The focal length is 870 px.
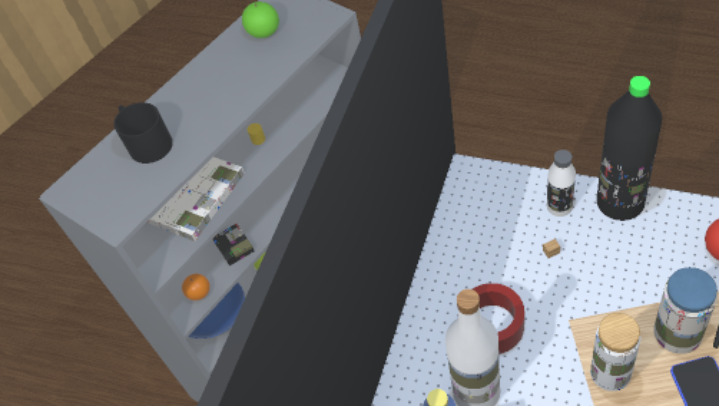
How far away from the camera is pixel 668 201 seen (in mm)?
1532

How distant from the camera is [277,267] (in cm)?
92.1

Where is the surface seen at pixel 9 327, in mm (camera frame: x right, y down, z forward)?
(-1039, 373, 2735)

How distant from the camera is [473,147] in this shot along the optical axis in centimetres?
287.9

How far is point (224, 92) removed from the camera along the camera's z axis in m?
1.840

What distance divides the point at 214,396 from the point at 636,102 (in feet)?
2.650

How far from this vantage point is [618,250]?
1490mm

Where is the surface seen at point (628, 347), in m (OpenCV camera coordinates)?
(0.387, 0.209, 1.224)

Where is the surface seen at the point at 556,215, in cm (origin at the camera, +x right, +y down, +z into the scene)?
(35.6, 2.3, 155.0)

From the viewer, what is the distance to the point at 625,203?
148.0 centimetres

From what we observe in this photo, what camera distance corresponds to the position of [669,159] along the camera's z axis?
8.958ft

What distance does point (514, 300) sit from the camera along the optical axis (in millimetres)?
1411

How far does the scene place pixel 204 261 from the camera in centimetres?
206.1
